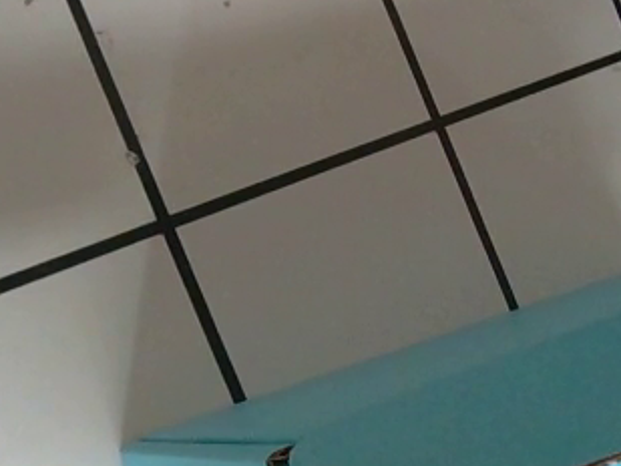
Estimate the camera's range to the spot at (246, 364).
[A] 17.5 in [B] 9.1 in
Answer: B
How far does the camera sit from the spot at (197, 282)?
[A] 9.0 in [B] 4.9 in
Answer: A
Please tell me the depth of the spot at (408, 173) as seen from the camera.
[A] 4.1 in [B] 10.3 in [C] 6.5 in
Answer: B
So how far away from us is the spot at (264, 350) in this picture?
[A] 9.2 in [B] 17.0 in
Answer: A
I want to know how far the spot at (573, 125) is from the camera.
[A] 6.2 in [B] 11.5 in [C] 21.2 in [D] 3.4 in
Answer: B
